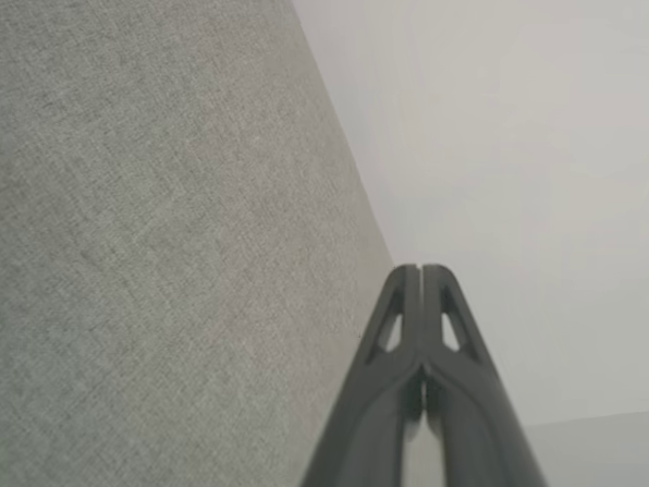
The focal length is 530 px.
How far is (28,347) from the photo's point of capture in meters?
0.17

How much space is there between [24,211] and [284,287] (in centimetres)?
14.5

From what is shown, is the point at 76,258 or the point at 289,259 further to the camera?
the point at 289,259

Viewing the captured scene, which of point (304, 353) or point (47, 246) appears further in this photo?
point (304, 353)

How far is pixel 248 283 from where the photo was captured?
273 millimetres

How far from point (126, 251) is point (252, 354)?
0.263ft

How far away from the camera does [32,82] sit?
0.631ft

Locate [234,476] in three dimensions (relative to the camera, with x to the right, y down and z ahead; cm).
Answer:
(-3.6, 9.8, 23.6)

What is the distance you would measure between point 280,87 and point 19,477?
0.27 m

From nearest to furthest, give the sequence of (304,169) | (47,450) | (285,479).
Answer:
1. (47,450)
2. (285,479)
3. (304,169)

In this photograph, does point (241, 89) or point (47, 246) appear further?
point (241, 89)

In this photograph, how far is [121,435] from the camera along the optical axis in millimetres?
195

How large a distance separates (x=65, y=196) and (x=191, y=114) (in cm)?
8.6

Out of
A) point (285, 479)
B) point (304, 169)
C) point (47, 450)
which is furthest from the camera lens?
point (304, 169)

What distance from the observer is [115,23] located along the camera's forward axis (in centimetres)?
23.4

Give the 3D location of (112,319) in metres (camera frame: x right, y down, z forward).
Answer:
(-0.071, 0.026, 0.201)

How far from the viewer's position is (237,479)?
9.31 inches

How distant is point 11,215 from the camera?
178mm

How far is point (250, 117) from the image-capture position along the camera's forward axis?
0.32 m

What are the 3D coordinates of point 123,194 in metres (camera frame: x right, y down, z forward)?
(-0.074, -0.019, 0.217)

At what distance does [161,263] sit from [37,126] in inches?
2.54

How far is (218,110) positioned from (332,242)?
0.430 feet

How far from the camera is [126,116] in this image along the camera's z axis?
227 millimetres
